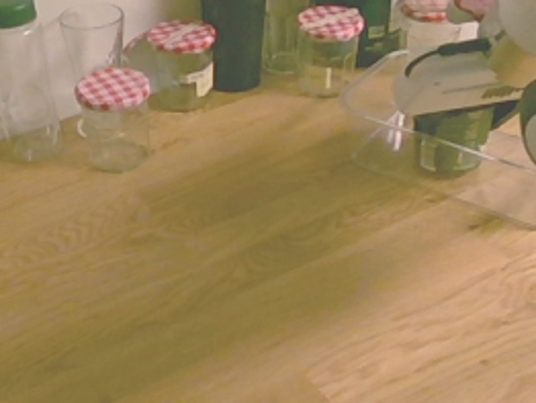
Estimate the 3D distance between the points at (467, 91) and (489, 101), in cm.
4.3
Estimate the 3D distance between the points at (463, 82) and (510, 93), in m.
0.072
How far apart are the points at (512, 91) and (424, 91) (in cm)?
10.0
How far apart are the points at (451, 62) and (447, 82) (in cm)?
1.8
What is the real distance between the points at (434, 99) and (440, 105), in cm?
1.9
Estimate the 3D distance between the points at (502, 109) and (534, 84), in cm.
26.6
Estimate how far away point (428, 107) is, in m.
0.739
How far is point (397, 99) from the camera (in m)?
0.741
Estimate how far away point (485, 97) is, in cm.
74.2
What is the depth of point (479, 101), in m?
0.748
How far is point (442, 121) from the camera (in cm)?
79.7
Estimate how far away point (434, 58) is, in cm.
68.0
